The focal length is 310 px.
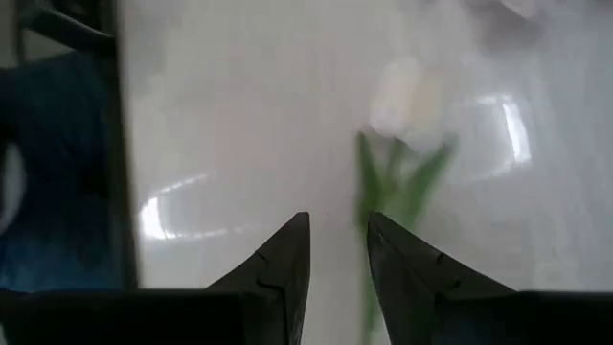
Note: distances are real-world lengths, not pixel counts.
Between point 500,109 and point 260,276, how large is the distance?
14.5 cm

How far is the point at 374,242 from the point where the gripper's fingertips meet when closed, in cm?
1.8

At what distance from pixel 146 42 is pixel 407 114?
0.654 feet

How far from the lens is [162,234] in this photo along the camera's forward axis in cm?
21.2

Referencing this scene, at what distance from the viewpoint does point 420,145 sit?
0.523ft

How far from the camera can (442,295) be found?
0.057 m

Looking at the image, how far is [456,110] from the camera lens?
15.7cm

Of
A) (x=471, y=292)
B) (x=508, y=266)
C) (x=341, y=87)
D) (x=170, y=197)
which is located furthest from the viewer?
(x=170, y=197)

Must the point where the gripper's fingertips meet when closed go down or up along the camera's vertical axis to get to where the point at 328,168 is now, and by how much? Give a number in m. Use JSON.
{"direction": "up", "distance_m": 0.022}

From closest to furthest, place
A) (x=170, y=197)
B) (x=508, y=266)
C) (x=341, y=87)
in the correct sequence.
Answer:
1. (x=508, y=266)
2. (x=341, y=87)
3. (x=170, y=197)

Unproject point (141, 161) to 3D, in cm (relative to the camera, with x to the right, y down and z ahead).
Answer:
(-12.3, -0.9, 22.3)

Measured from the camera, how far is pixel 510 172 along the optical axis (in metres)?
0.147

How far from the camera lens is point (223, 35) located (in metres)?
0.207

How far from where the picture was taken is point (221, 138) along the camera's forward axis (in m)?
0.202

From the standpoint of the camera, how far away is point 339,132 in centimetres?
17.6

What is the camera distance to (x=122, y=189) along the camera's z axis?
22.6 cm

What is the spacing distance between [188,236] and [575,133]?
220 millimetres

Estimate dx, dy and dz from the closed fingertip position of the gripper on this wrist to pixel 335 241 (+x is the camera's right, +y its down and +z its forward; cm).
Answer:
(0.3, 1.9, 6.3)

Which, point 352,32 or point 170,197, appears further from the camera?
point 170,197

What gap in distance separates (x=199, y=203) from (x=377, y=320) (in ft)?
0.425

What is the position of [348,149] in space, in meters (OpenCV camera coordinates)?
(0.021, -0.014, 0.174)

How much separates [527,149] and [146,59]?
251mm

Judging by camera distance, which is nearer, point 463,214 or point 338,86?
point 463,214

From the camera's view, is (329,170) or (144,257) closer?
(329,170)

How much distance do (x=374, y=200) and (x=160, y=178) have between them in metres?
0.149

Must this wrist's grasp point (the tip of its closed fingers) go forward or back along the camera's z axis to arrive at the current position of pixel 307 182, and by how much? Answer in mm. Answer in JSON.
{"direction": "forward", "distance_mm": 71}

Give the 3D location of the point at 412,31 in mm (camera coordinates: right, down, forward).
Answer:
(55, -77, 167)
